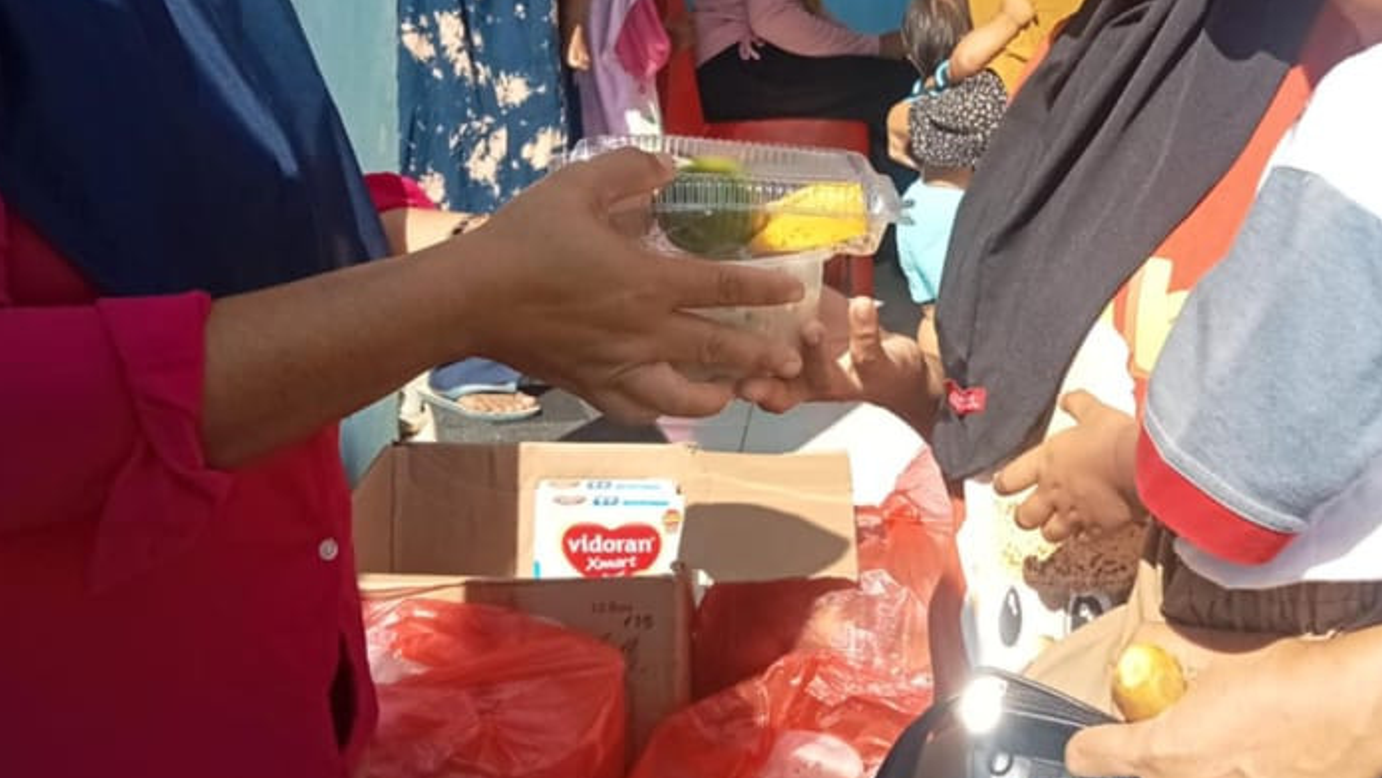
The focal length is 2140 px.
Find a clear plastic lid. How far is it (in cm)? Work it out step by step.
Location: (760, 199)
Edge pixels: (569, 156), (897, 217)
Span in the image = √((897 − 569)² + (217 − 156)²) = 334 px
Actual span ≈ 18.4 cm
Depth = focal length × actual span ÷ span in the image = 2140 × 18.4 ÷ 334 = 117.9 cm
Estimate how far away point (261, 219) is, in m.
0.957
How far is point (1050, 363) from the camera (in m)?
0.989
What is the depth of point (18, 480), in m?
0.819
